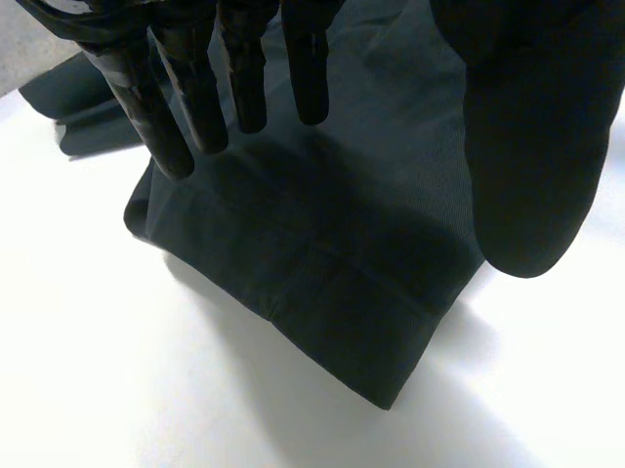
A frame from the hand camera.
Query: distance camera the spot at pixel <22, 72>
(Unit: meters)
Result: Roughly 0.649m from the viewpoint.
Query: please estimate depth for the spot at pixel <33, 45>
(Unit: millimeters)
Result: About 643mm.
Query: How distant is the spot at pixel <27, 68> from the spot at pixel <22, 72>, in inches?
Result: Close to 0.4in.
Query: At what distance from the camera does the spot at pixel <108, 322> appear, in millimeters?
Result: The spot at pixel <108, 322> sits about 271mm away.
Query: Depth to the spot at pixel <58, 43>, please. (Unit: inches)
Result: Its depth is about 26.0in.
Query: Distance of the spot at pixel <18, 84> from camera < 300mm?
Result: no
